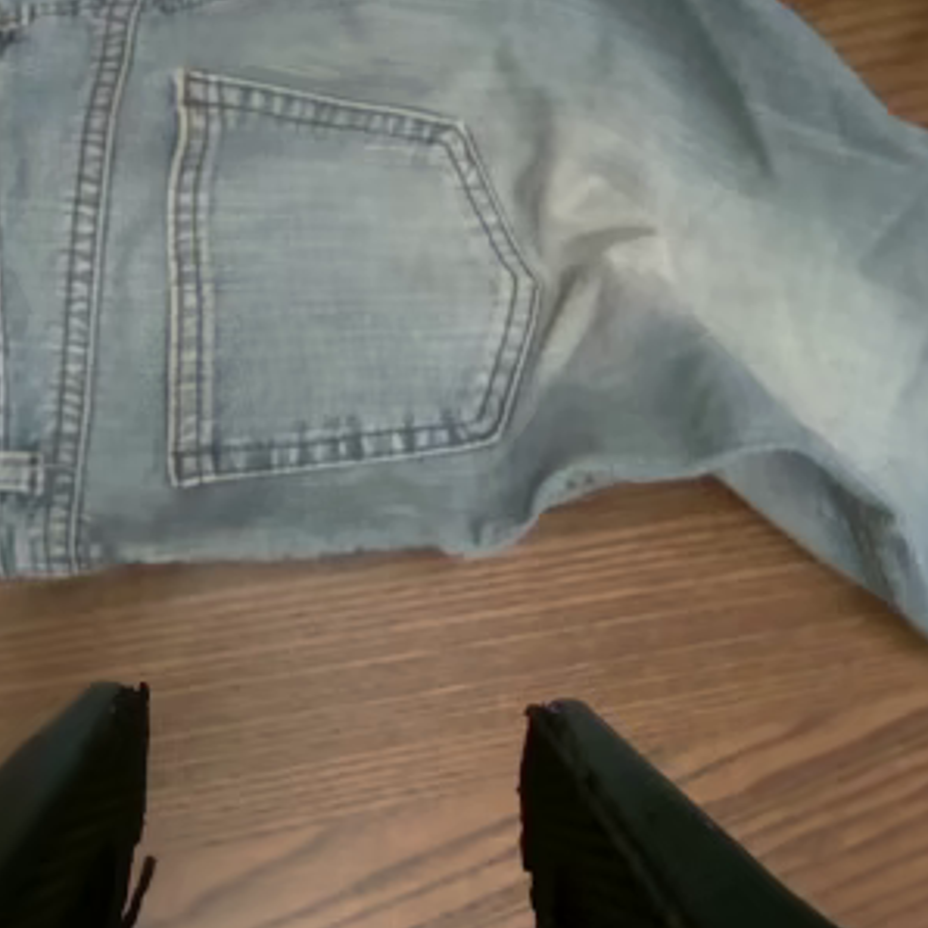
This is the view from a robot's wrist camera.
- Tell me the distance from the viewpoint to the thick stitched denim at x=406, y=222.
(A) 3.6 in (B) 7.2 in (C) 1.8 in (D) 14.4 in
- D
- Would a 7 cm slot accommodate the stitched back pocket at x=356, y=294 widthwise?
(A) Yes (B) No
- B
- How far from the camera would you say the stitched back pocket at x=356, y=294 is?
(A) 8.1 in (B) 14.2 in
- B
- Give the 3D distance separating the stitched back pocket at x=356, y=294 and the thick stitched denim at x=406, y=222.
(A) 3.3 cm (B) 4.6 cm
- A
